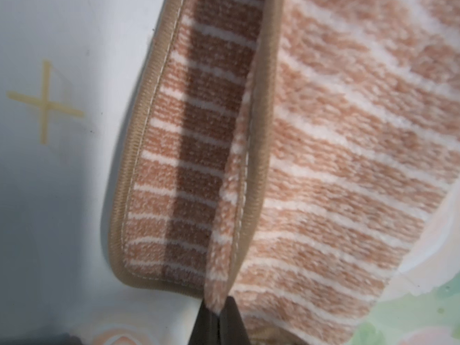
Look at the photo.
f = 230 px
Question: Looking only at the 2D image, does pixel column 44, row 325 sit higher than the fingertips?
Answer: no

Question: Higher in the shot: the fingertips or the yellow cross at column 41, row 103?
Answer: the yellow cross at column 41, row 103

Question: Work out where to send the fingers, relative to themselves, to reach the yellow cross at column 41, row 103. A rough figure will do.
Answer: left by 77 millimeters / up by 64 millimeters / forward by 38 millimeters

